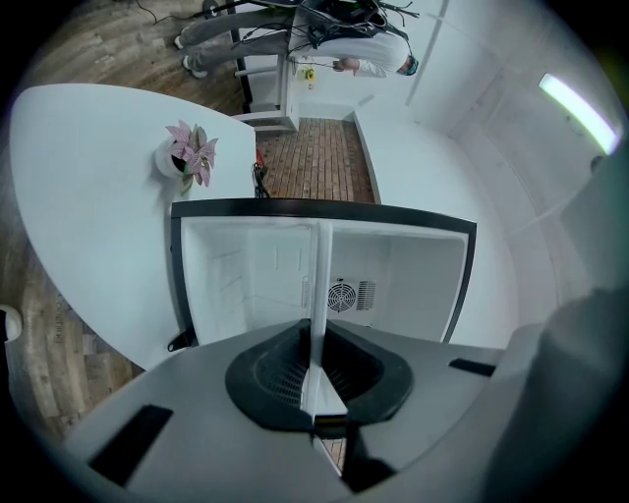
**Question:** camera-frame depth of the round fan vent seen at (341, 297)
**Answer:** Approximately 379 mm.

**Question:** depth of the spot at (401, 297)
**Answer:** Approximately 317 mm.

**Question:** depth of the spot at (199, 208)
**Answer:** Approximately 149 mm.

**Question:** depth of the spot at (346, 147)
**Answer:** Approximately 1311 mm.

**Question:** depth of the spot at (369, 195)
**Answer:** Approximately 1096 mm.

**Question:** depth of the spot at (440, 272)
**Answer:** Approximately 205 mm.

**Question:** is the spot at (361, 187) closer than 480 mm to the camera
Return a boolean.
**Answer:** false

